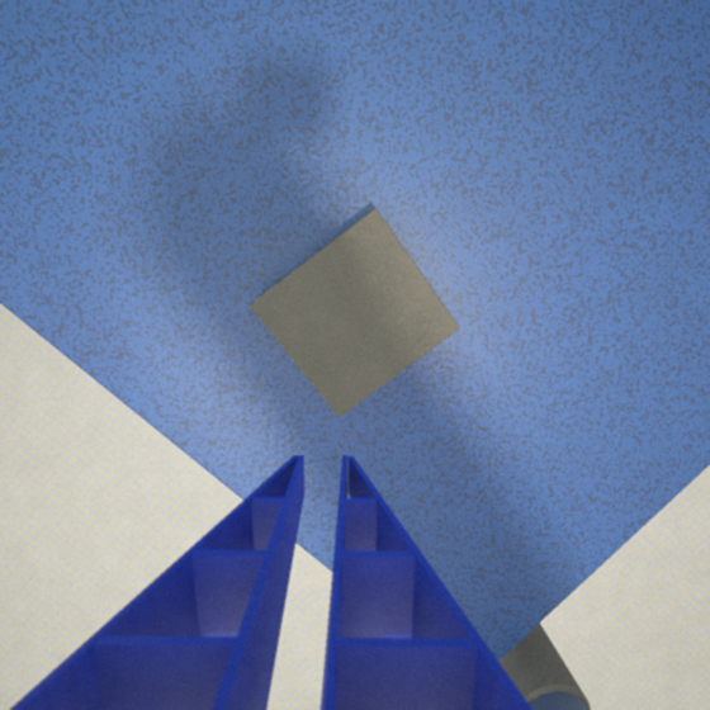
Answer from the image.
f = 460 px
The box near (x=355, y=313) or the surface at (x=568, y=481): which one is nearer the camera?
the box near (x=355, y=313)

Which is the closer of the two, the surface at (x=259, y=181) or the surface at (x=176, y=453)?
the surface at (x=259, y=181)

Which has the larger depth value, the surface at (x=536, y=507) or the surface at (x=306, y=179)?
the surface at (x=536, y=507)

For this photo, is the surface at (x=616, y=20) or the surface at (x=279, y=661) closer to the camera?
the surface at (x=616, y=20)

